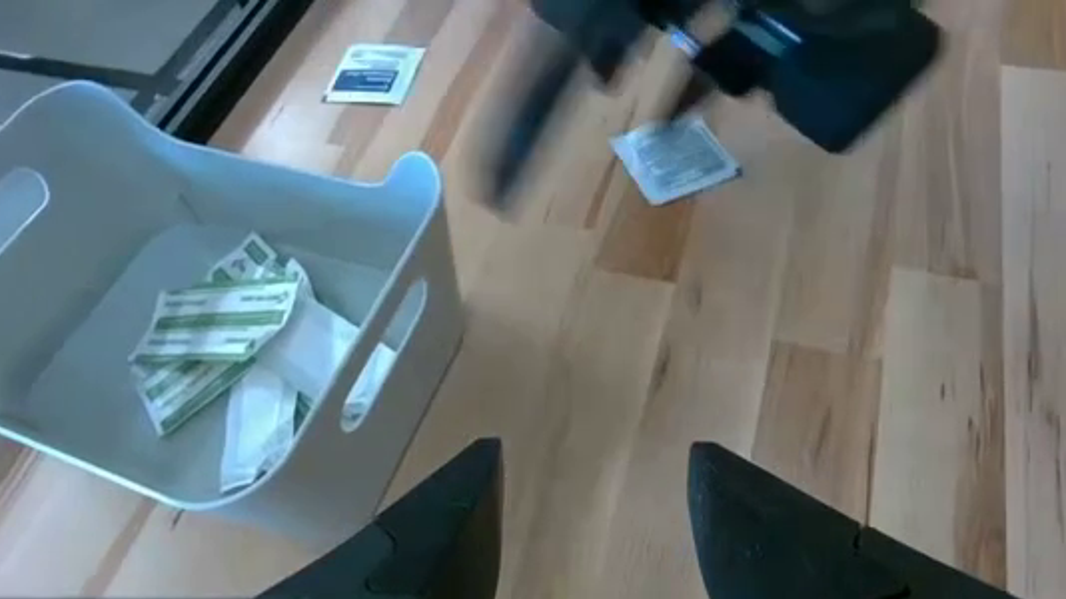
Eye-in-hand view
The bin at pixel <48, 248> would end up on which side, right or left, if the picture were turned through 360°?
left
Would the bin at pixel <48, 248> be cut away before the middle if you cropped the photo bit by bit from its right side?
no
